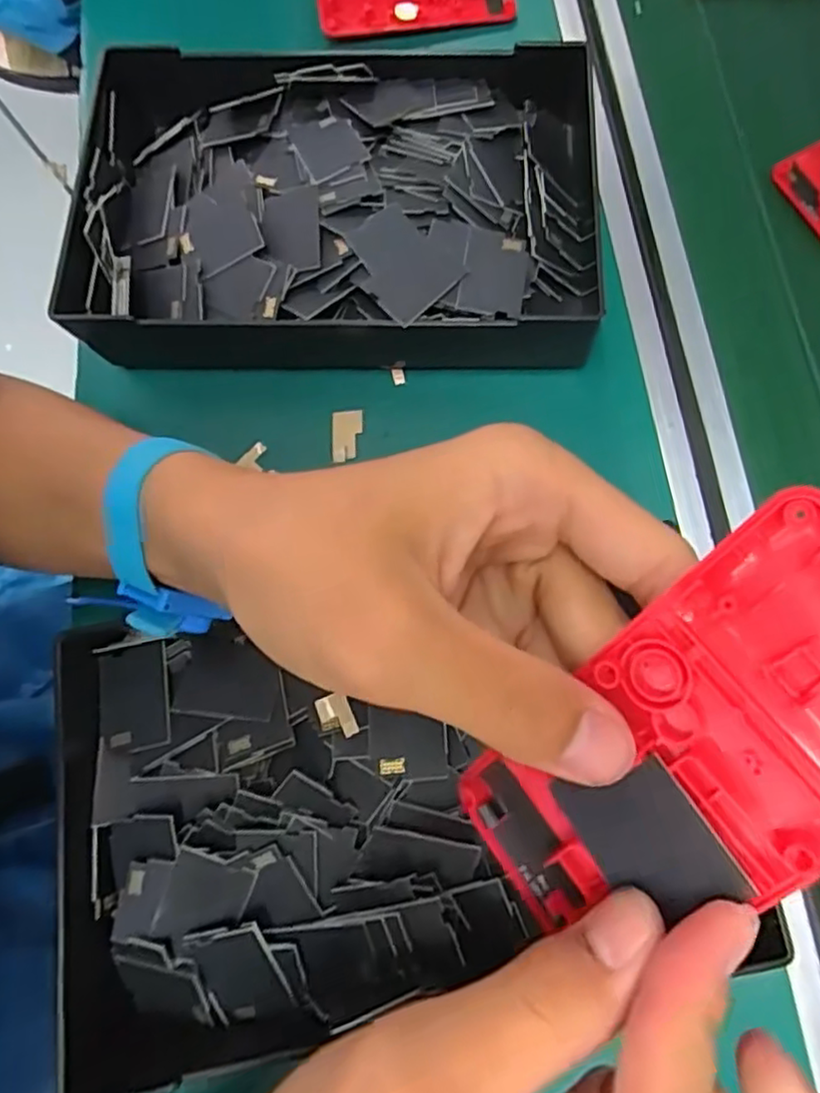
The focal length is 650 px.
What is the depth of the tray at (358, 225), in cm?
33.9
